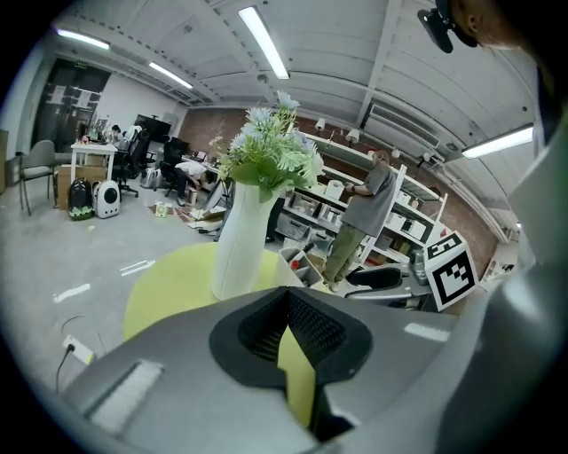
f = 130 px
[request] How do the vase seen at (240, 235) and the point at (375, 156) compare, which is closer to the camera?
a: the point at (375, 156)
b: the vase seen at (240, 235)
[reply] b
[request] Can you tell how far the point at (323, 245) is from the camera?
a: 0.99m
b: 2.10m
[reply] b
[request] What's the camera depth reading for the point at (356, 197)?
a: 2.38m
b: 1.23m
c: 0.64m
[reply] b
